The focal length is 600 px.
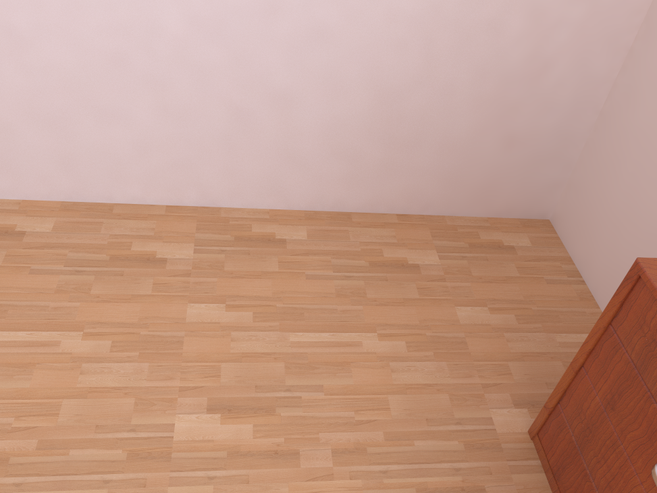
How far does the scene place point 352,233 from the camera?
2.07 metres

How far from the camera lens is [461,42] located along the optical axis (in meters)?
1.76

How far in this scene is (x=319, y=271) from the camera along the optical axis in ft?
6.27

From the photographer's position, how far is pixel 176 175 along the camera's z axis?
1.99m

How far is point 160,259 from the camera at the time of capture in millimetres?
1863

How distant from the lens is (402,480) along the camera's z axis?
1418 mm

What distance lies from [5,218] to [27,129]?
12.0 inches

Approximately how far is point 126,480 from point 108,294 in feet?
1.90

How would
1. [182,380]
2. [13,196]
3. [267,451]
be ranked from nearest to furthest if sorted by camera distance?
[267,451] < [182,380] < [13,196]

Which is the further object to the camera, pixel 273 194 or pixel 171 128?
pixel 273 194

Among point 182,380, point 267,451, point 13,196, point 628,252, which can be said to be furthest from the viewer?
point 13,196

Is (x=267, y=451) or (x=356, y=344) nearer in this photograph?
(x=267, y=451)

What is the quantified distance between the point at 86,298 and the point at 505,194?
145 centimetres

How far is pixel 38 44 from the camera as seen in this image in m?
1.65

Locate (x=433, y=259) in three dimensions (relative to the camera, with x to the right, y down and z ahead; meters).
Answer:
(0.35, 0.04, 2.02)

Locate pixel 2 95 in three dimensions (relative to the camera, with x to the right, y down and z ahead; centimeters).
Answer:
(-94, -44, 174)

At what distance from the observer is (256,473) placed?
4.56 feet

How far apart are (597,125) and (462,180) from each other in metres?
0.47

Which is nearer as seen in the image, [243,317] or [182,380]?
[182,380]

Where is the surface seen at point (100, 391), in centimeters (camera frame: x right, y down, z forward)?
(-57, 36, 150)

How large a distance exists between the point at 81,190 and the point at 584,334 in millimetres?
1679

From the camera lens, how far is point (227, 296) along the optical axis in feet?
5.85

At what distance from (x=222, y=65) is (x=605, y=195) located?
127 cm
